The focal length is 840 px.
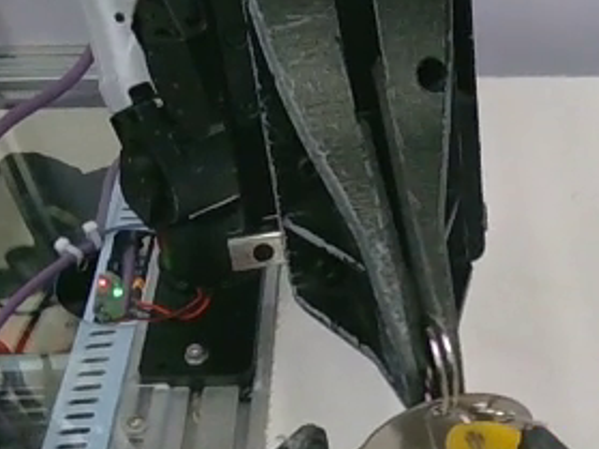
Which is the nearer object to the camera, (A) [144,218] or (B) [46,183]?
(A) [144,218]

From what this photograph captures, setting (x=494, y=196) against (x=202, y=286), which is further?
(x=494, y=196)

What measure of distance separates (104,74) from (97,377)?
179mm

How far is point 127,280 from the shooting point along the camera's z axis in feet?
1.952

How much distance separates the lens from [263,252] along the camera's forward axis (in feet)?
0.841

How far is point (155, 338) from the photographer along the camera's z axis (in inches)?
21.29

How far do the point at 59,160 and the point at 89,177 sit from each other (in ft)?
0.104

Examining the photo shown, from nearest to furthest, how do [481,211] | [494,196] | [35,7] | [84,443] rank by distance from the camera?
[481,211] → [84,443] → [494,196] → [35,7]

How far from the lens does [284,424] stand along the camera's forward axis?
1.589ft

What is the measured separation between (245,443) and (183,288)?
0.126 m

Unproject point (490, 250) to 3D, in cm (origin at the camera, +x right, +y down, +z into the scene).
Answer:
(13.5, 1.8, 58.6)

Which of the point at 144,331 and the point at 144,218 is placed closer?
the point at 144,218

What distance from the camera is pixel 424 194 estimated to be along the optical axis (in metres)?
0.197

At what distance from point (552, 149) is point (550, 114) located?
0.166ft

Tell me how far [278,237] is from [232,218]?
26.8cm

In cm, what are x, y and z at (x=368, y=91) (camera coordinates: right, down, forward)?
(1.8, -3.3, 21.3)

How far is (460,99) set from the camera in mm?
241

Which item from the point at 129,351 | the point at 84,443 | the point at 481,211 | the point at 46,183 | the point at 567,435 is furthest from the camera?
the point at 46,183

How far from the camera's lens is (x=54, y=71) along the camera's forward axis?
2.650 ft

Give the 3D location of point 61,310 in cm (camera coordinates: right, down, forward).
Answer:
(-16.1, 6.0, 60.0)

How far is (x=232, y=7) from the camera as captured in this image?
0.740 feet

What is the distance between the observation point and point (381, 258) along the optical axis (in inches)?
7.47

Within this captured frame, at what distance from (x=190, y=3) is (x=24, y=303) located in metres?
0.311
